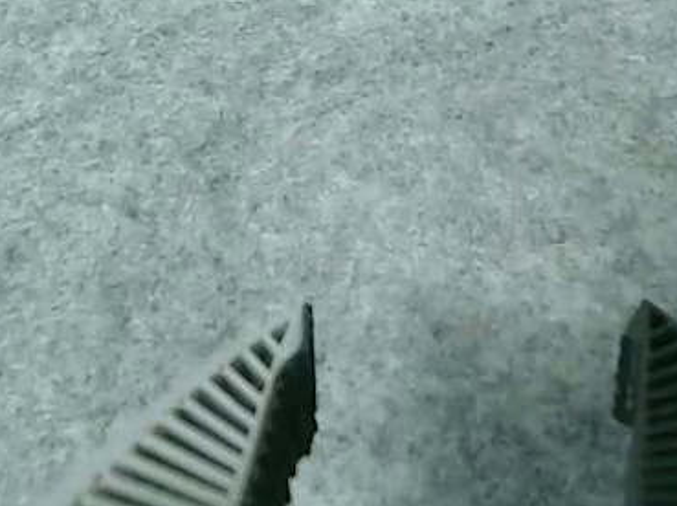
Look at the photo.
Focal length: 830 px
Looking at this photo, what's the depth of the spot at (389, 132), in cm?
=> about 20.5 centimetres
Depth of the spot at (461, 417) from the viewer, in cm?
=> about 17.3 centimetres
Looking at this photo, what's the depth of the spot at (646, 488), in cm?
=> about 8.9 centimetres
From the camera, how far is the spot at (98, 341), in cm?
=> about 19.8 centimetres
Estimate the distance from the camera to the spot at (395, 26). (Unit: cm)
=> about 22.0 centimetres
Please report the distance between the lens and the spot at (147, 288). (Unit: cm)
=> about 20.1 centimetres
